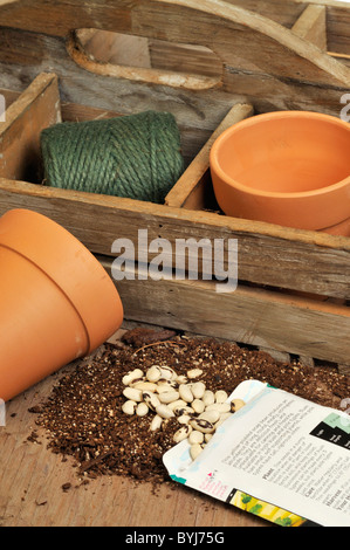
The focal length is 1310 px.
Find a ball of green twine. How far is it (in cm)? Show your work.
Pixel: (115, 156)
Endpoints: (42, 156), (182, 156)
Span in the image = 182 - 42 = 140 px
Actual span ≈ 12.0 cm
Depth = focal length * actual span / span in the image = 1310 * 12.0 / 140 = 112.3 cm
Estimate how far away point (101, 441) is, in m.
1.016
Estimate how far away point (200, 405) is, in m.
1.037
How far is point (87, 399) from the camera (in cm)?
105.2
